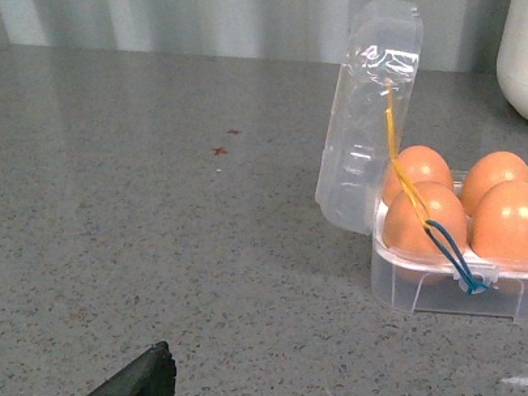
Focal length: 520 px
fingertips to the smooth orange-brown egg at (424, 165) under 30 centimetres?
Yes
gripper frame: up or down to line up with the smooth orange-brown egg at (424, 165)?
Down
